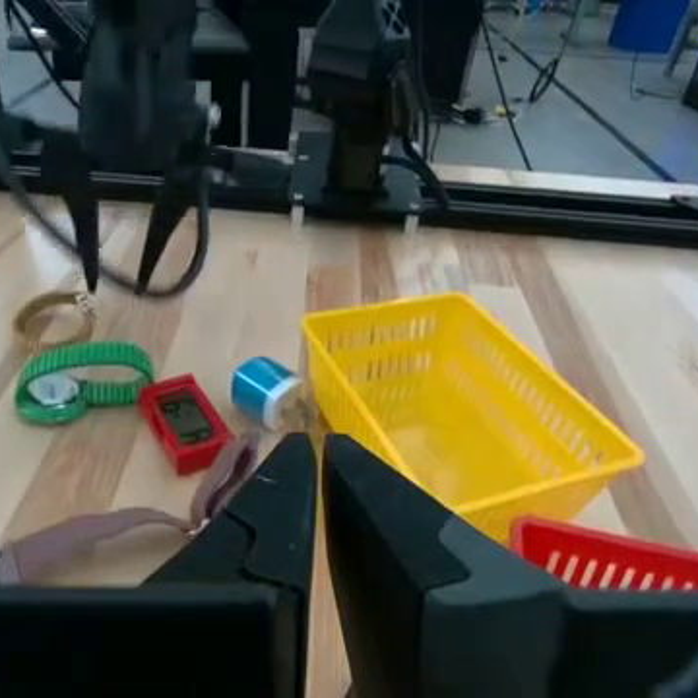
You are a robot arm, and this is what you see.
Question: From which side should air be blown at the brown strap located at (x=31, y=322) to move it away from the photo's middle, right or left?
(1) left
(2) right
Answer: 2

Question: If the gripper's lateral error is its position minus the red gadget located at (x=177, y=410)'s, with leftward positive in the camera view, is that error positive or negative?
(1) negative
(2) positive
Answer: 1

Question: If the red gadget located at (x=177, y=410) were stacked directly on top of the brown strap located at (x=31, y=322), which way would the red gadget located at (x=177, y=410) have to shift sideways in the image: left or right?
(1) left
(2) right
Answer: 1

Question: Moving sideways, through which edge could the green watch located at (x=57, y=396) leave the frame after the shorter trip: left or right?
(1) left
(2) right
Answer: 1

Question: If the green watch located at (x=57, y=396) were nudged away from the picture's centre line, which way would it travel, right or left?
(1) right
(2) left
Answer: 2

